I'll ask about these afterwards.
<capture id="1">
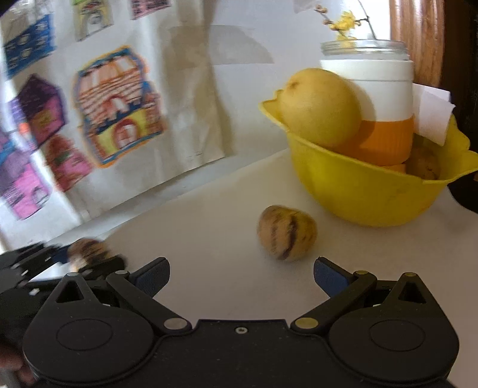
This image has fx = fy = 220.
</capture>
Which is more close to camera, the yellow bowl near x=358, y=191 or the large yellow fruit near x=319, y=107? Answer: large yellow fruit
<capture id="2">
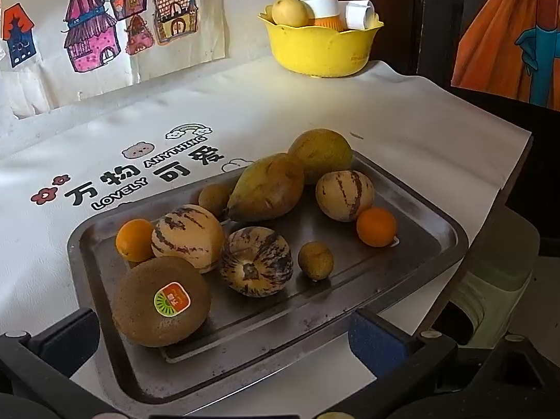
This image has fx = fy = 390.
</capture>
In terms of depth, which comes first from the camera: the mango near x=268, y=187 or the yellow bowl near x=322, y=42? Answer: mango
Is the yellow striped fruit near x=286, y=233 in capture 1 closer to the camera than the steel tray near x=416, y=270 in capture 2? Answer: Yes
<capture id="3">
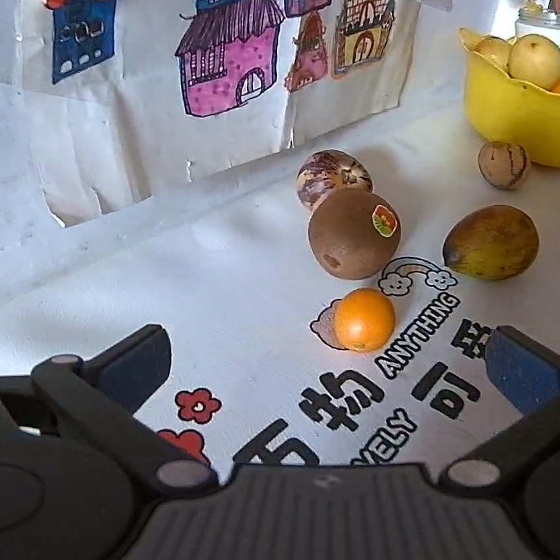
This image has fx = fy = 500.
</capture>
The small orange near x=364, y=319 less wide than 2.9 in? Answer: Yes
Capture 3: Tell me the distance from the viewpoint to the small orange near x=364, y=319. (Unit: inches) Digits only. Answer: 10.1
